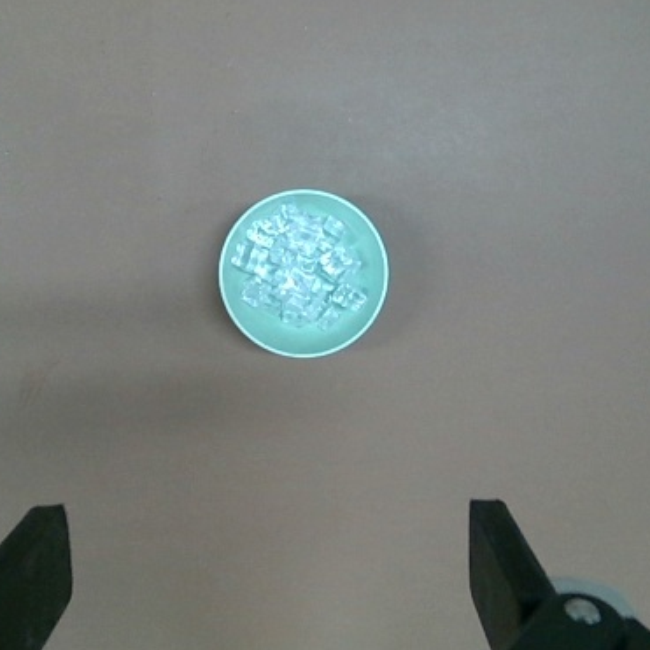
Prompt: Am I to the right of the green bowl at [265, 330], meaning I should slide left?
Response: yes

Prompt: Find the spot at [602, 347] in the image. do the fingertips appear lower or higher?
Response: Lower.

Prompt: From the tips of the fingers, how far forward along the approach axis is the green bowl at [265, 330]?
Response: Approx. 39.9 cm.

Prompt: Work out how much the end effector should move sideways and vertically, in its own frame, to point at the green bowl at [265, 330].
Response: 2.6 cm to the left; 3.9 cm down.

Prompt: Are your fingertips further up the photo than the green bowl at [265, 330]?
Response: No.

